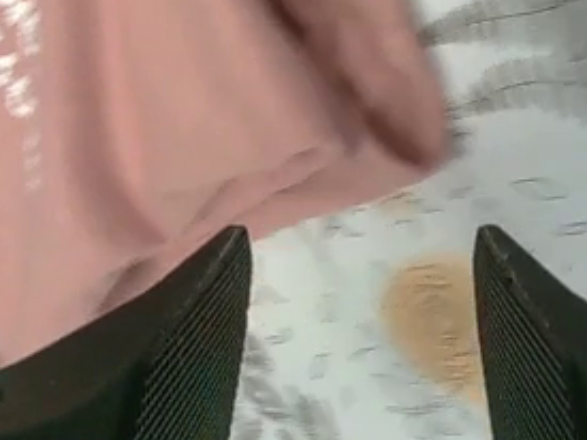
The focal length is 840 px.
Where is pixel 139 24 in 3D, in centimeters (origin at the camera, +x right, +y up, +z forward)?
(-4.4, 5.6, 24.0)

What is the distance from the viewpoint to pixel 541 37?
0.198 m

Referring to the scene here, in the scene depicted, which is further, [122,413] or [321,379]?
[321,379]

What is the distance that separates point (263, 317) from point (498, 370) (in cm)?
18.1

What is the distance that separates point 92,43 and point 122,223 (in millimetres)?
59

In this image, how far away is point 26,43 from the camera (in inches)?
10.84

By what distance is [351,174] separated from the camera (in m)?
0.235

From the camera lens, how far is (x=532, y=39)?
19.9 centimetres

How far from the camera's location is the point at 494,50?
0.678ft

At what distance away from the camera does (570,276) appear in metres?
0.218

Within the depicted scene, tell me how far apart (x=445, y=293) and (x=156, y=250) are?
0.100 meters

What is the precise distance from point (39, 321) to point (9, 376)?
23.2 centimetres

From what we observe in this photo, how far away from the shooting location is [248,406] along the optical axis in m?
0.325

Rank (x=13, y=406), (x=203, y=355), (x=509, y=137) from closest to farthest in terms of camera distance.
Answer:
1. (x=13, y=406)
2. (x=203, y=355)
3. (x=509, y=137)

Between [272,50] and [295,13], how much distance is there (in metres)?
0.023

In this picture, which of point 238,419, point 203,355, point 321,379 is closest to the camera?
point 203,355

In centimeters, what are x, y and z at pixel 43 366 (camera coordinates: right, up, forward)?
(-2.5, -1.5, 9.1)

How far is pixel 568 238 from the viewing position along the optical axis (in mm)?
214

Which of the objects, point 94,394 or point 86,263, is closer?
point 94,394

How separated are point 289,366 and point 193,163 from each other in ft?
0.302

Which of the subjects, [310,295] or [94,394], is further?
[310,295]

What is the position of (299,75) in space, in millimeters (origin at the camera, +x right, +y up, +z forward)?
(2, 37, 214)

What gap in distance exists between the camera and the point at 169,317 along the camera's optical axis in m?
0.103
